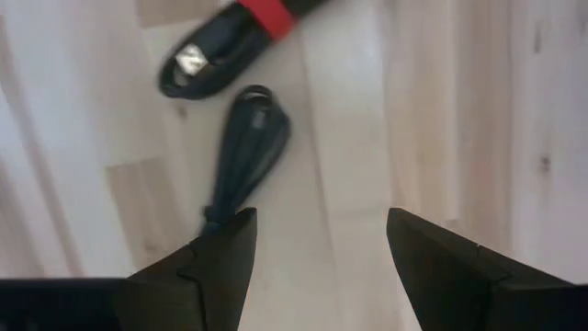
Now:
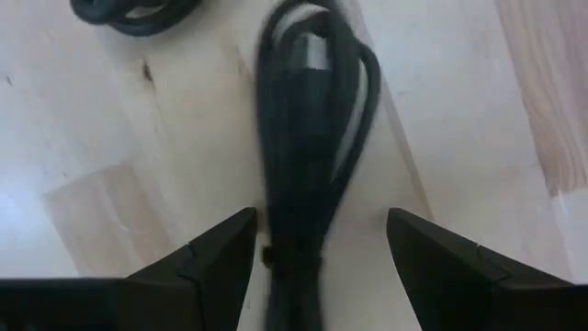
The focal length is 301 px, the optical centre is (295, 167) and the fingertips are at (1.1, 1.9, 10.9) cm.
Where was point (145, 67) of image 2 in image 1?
[182, 109]
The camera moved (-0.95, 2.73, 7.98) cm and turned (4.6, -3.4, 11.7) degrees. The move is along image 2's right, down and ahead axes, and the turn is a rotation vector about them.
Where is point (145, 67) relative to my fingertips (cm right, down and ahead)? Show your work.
Same point in image 1: (182, 109)
Lens distortion: small
With the camera's turn undone = (182, 109) rotated by (-4.6, 3.4, -11.7) degrees = (196, 156)
Disparity in y = 156 - 67 = 89 px
Pixels from centre = 156 - 167 = -11 px
Depth = (focal length * move down - pixels from centre * move ahead) / disparity = (301 * 2.73 - (-11) * 7.98) / 89 = (821.73 - (-87.78)) / 89 = 909.51 / 89 = 10.2 cm
Right of the camera = (x - centre x) * depth / focal length = (145 - 295) * 10.2 / 301 = -5.1 cm
Down from the camera = (y - centre y) * depth / focal length = (67 - 167) * 10.2 / 301 = -3.4 cm
Offset = (right, down, depth) - fingertips = (-5.1, -3.4, 10.2) - (1.1, 1.9, 10.9) = (-6.2, -5.3, -0.7) cm
Between the fingers? no
